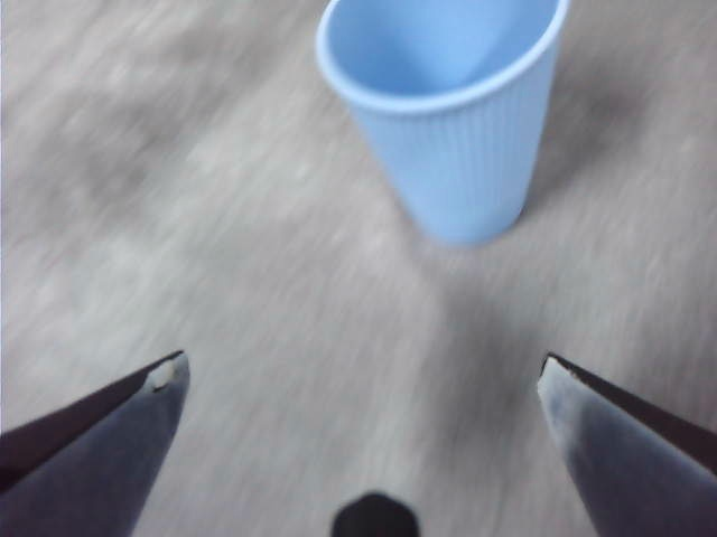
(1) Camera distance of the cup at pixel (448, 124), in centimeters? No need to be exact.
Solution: 16 cm
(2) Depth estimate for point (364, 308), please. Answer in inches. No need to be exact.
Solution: 10 in
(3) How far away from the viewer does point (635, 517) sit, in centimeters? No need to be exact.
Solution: 10 cm
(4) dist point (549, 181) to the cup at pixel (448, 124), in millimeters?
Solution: 113 mm
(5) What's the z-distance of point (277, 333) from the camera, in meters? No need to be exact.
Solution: 0.25 m
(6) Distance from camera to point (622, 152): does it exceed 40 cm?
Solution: no
